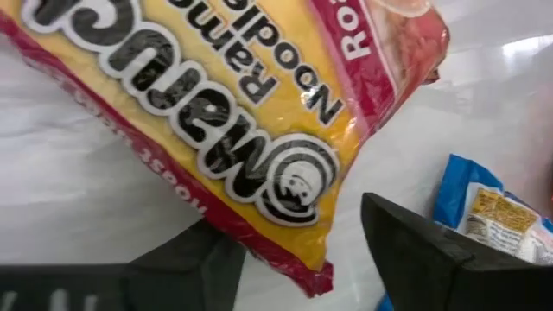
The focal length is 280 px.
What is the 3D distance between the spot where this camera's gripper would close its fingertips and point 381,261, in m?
0.034

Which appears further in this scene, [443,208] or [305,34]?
[443,208]

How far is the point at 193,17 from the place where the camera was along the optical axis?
0.192 feet

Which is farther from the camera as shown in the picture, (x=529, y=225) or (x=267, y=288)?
(x=529, y=225)

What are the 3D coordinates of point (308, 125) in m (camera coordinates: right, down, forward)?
(0.007, -0.008, 0.065)

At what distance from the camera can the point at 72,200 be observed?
0.266ft

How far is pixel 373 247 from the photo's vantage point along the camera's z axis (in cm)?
9.3

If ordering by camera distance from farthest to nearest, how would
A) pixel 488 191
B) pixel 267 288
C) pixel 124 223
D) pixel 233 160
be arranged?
pixel 488 191 → pixel 267 288 → pixel 124 223 → pixel 233 160

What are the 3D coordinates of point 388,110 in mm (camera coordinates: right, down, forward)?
(30, -13, 77)

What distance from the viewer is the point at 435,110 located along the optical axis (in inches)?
5.98

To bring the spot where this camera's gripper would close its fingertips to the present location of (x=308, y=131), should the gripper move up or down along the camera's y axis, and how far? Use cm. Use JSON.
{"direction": "up", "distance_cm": 2.5}

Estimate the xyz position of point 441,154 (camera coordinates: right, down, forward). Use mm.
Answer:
(90, -2, 154)

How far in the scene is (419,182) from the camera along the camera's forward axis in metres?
0.147

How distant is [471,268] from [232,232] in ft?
0.168

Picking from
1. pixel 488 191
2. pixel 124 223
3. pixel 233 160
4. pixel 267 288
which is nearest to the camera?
pixel 233 160

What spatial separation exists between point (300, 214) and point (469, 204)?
11.8 centimetres

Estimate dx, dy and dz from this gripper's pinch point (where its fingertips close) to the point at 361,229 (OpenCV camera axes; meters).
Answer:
(0.029, 0.014, 0.021)

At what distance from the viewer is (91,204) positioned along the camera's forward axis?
0.273 ft

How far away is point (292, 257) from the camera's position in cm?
7.1

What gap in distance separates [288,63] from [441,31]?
0.056m

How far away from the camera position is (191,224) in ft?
0.315

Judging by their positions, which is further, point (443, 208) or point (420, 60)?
point (443, 208)

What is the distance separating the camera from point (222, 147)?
6.0cm

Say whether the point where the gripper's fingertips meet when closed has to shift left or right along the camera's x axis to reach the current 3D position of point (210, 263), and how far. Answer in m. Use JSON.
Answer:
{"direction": "left", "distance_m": 0.026}

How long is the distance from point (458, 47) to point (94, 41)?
180 mm

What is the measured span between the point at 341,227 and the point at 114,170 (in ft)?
0.304
